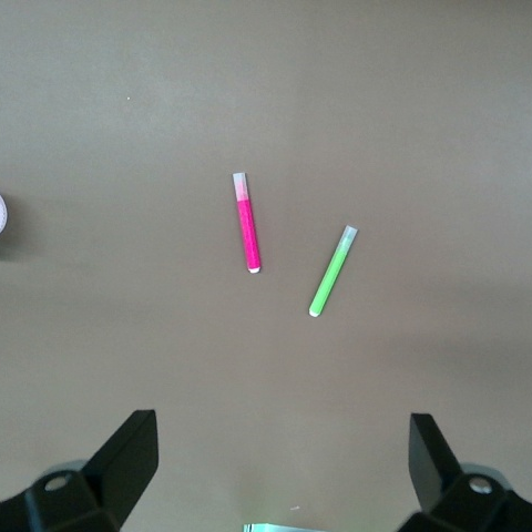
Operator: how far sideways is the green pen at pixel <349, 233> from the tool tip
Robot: Measured sideways from the fingers, the position of the green pen at pixel <349, 233> is 2.3 inches right.
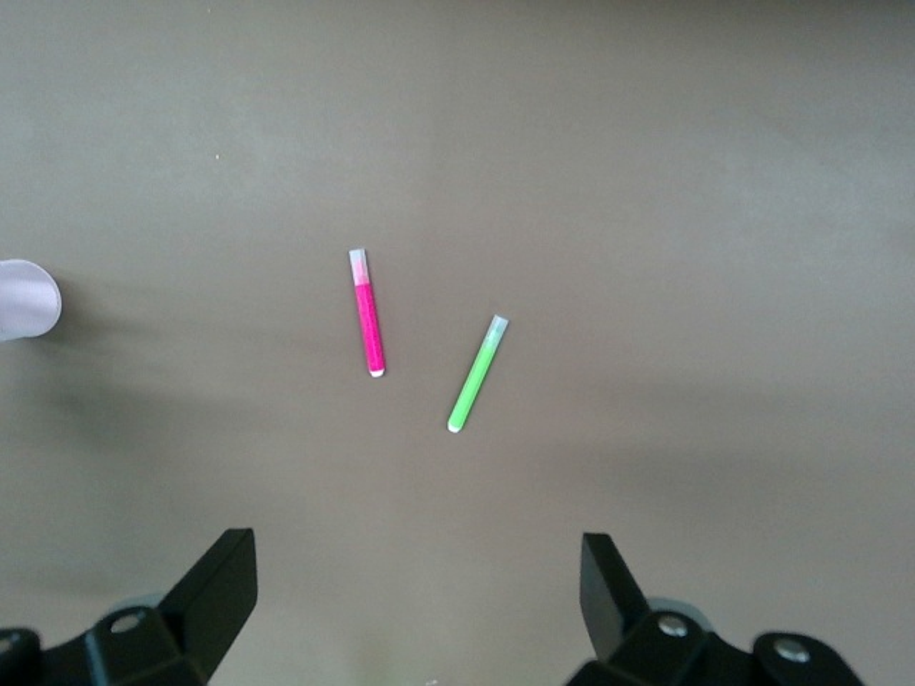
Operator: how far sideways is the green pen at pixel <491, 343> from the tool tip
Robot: Measured sideways from the fingers, the position of the green pen at pixel <491, 343> is 1.8 inches right.
